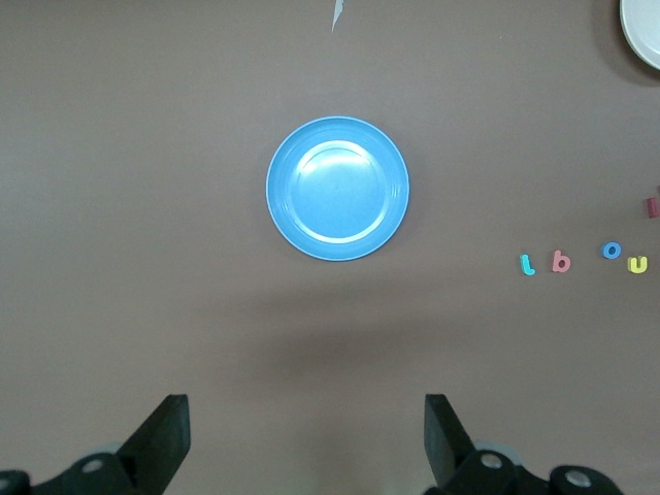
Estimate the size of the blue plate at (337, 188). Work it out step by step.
Physical span ~ 19.6 cm
Opposite edges: (337, 117), (337, 260)
Span in the image = 260 - 117 = 143 px
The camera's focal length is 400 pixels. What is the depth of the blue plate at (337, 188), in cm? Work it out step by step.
Depth = focal length * physical span / span in the image = 400 * 19.6 / 143 = 54.8 cm
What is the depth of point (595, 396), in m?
0.613
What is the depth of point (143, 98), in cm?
55.6
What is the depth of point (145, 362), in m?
0.613
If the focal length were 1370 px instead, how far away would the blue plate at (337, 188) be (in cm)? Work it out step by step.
Depth = focal length * physical span / span in the image = 1370 * 19.6 / 143 = 187.8 cm
